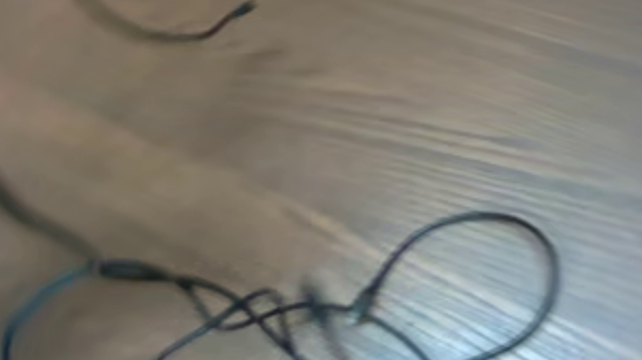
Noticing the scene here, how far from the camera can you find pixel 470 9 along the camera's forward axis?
60.6 centimetres

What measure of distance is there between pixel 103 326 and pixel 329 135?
0.820 feet

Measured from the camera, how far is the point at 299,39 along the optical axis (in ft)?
2.073

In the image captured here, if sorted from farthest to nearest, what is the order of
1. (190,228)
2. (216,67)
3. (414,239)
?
(216,67), (190,228), (414,239)

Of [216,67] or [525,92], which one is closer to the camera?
[525,92]

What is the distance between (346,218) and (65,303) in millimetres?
254

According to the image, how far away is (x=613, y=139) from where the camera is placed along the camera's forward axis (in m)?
0.545

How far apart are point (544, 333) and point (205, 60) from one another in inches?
14.84

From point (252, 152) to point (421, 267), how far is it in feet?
0.580

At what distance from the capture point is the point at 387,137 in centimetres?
58.4

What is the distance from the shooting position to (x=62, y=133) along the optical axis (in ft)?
2.137

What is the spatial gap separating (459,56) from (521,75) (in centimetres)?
5.4

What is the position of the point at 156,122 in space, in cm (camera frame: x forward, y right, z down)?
(63.4, -15.1, -5.3)

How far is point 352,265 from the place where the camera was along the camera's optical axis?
0.554m

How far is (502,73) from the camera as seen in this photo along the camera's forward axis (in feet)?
1.905

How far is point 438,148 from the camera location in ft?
1.873

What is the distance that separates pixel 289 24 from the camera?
63.9cm

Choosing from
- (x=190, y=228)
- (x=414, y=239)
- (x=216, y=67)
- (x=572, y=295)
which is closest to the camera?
(x=572, y=295)

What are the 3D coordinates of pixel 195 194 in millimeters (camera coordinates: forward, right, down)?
(602, -109, 13)

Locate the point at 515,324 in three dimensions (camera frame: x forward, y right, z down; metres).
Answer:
(0.515, 0.143, 0.107)

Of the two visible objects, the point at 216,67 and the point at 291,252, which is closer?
the point at 291,252

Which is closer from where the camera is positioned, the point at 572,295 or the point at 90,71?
the point at 572,295

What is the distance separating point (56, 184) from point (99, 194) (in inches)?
1.86
